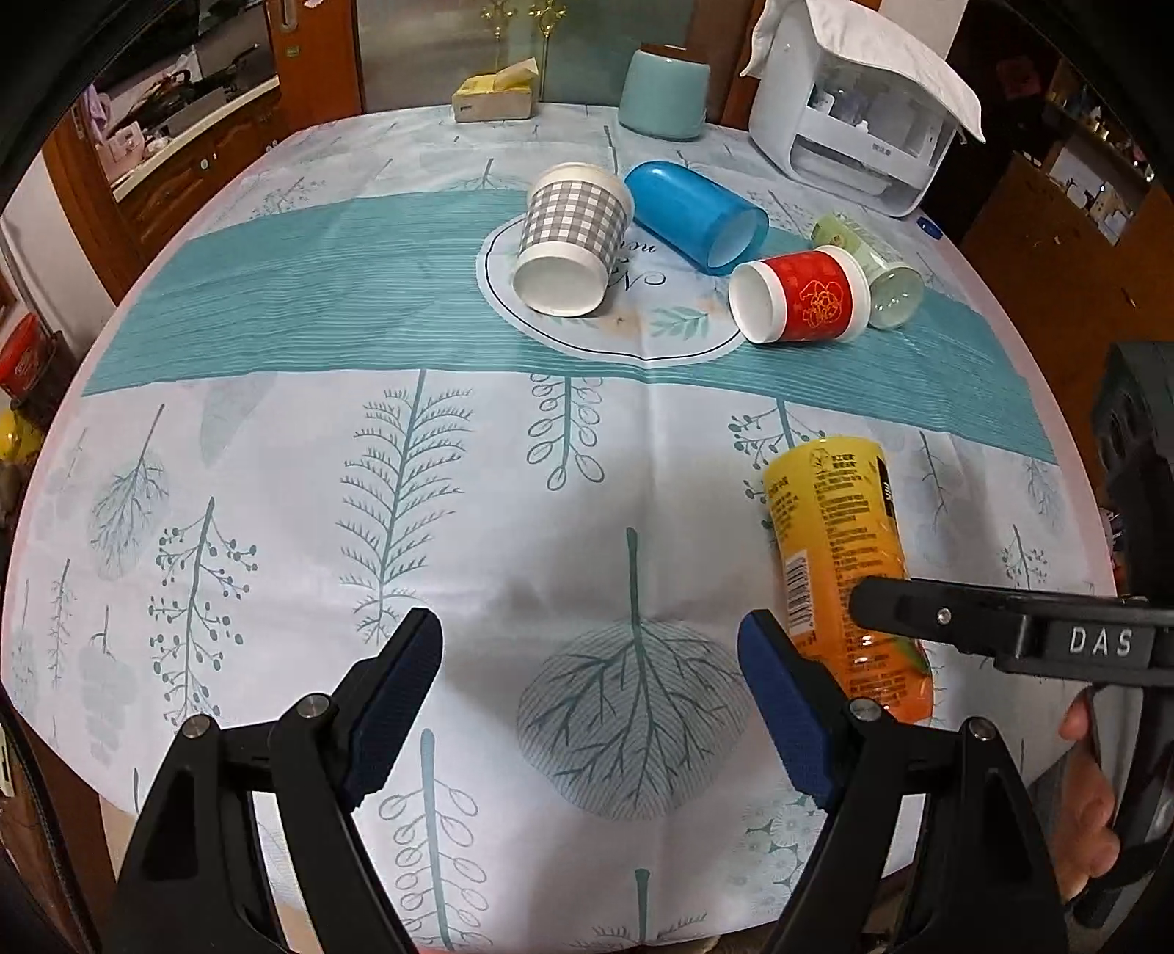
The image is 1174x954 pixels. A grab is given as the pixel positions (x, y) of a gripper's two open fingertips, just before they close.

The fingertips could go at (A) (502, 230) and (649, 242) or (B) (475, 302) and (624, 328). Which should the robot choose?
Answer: A

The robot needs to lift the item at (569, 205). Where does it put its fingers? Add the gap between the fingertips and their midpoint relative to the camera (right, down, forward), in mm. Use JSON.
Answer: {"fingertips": [[507, 228], [638, 248]], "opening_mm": 81, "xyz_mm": [-7, -158, 240]}

